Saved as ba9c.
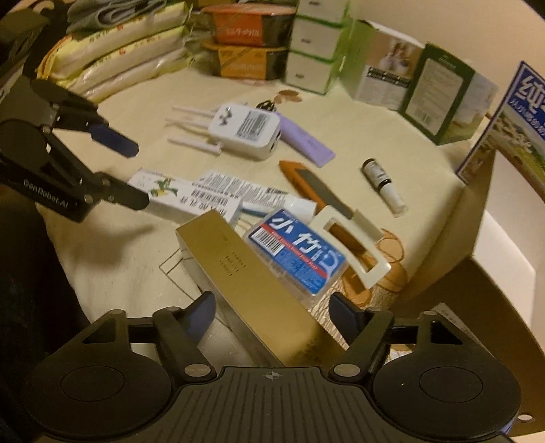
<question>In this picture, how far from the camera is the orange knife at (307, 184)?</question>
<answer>The orange knife at (307, 184) has a depth from the camera of 0.282 metres.</answer>
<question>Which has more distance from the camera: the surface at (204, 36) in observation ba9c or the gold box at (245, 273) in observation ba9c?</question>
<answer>Between the surface at (204, 36) in observation ba9c and the gold box at (245, 273) in observation ba9c, the one that lies farther from the camera is the surface at (204, 36) in observation ba9c.</answer>
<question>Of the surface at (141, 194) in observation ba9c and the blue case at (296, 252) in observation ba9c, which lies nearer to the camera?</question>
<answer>Of the surface at (141, 194) in observation ba9c and the blue case at (296, 252) in observation ba9c, the lower depth value goes to the surface at (141, 194) in observation ba9c.</answer>
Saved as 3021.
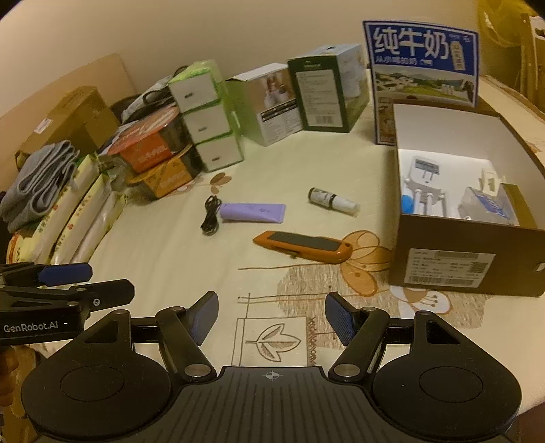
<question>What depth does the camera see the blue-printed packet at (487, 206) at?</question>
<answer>The blue-printed packet at (487, 206) lies at roughly 0.253 metres from the camera.</answer>
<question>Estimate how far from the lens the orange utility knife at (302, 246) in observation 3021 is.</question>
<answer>The camera depth at the orange utility knife at (302, 246) in observation 3021 is 0.346 metres.</answer>
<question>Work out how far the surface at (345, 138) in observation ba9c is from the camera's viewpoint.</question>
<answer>The camera is separated from the surface at (345, 138) in observation ba9c by 0.383 metres.</answer>
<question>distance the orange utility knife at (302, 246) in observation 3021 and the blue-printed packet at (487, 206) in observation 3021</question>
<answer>Measured point to point, the orange utility knife at (302, 246) in observation 3021 and the blue-printed packet at (487, 206) in observation 3021 are 0.274 metres apart.</answer>
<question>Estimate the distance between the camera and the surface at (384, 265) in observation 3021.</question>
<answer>The camera depth at the surface at (384, 265) in observation 3021 is 0.307 metres.</answer>
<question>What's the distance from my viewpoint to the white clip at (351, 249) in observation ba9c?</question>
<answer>The picture puts the white clip at (351, 249) in observation ba9c at a depth of 0.232 metres.</answer>
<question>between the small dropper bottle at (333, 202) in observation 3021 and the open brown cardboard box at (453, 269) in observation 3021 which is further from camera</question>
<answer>Measured from the camera, the farther of the small dropper bottle at (333, 202) in observation 3021 and the open brown cardboard box at (453, 269) in observation 3021 is the small dropper bottle.</answer>
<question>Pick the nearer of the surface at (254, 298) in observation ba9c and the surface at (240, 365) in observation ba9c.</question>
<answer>Between the surface at (240, 365) in observation ba9c and the surface at (254, 298) in observation ba9c, the nearer to the camera turns out to be the surface at (254, 298) in observation ba9c.</answer>
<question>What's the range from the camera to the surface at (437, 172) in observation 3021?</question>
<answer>The distance between the lens and the surface at (437, 172) in observation 3021 is 0.349 metres.</answer>
